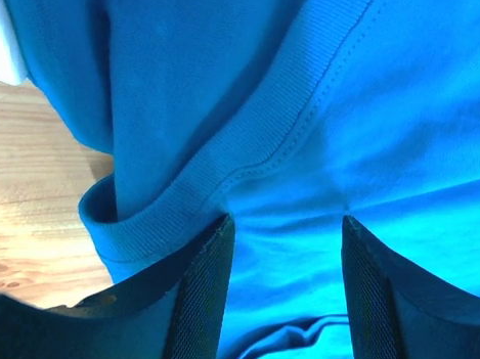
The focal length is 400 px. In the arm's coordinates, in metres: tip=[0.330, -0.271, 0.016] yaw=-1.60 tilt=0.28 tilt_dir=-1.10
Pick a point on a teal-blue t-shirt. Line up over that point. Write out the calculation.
Teal-blue t-shirt: pixel (294, 77)
Spot straight below the gripper: (285, 226)
Gap right in the image ≈ 0.001 m
Gap up in the image ≈ 0.064 m
Image right, in the arm's axes = (cos(yaw), sin(yaw)) = (cos(-1.60), sin(-1.60)) = (-0.029, -1.000)
Image up, in the arm's axes = (-sin(yaw), cos(yaw)) = (1.000, -0.029)
Move = gap right × image right + gap up × image up = 0.001 × (-0.029, -1.000) + 0.064 × (1.000, -0.029) = (0.064, -0.003) m
Goal = tip + move = (0.330, -0.271) + (0.064, -0.003) = (0.394, -0.274) m
Length of the move = √(0.064² + (-0.003)²) = 0.064 m
Already lined up (within 0.02 m)? 0.064 ≥ 0.02, so no
